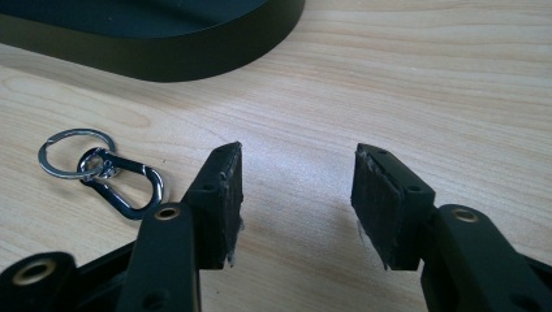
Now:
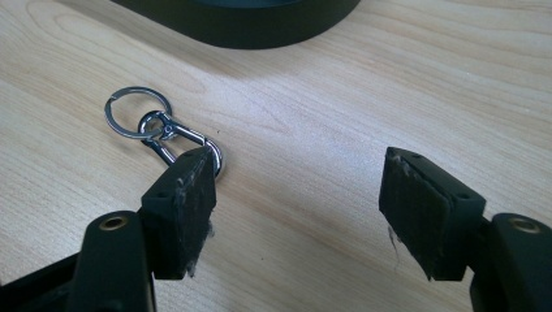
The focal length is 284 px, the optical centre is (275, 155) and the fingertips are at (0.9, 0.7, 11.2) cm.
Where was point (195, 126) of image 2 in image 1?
[140, 159]
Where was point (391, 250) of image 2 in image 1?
[364, 258]
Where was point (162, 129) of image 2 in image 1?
[102, 165]
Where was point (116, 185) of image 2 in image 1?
[53, 234]
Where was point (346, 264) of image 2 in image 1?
[316, 283]
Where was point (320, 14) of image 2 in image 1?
[259, 37]
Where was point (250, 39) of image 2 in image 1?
[191, 68]
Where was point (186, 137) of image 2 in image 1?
[131, 171]
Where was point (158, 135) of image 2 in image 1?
[98, 172]
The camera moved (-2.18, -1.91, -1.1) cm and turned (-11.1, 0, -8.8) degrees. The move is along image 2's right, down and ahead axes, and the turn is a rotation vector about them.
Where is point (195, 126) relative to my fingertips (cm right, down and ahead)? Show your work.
Match in image 1: (140, 159)
Lens distortion: small
Corrected for the turn = (140, 159) rotated by (11.1, 0, 8.8) degrees = (142, 82)
Parallax in x = 142 - 195 = -53 px
Pixels from centre = 142 - 275 = -133 px
Depth = (focal length * move right - pixels from centre * move ahead) / parallax = (284 * (-2.18) - (-133) * (-1.1)) / (-53) = (-619.12 - 146.3) / (-53) = -765.42 / (-53) = 14.4 cm
Right of the camera = (x - centre x) * depth / focal length = (195 - 275) * 14.4 / 284 = -4.1 cm
Down from the camera = (y - centre y) * depth / focal length = (126 - 155) * 14.4 / 284 = -1.5 cm
Offset = (right, down, depth) - fingertips = (-4.1, -1.5, 14.4) - (0.9, 0.7, 11.2) = (-5.0, -2.2, 3.2) cm
Would closing now pinch that exact spot? no
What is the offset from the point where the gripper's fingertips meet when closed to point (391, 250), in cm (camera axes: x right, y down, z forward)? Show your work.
Match in image 1: (364, 258)
Lens distortion: small
Corrected for the turn = (364, 258) rotated by (11.1, 0, 8.8) degrees = (347, 211)
Parallax in x = 347 - 391 = -44 px
Pixels from centre = 347 - 275 = 72 px
Depth = (focal length * move right - pixels from centre * move ahead) / parallax = (284 * (-2.18) - 72 * (-1.1)) / (-44) = (-619.12 - (-79.2)) / (-44) = -539.92 / (-44) = 12.3 cm
Right of the camera = (x - centre x) * depth / focal length = (391 - 275) * 12.3 / 284 = 5.0 cm
Down from the camera = (y - centre y) * depth / focal length = (250 - 155) * 12.3 / 284 = 4.1 cm
Offset = (right, down, depth) - fingertips = (5.0, 4.1, 12.3) - (0.9, 0.7, 11.2) = (4.1, 3.4, 1.1) cm
Would closing now pinch that exact spot? no
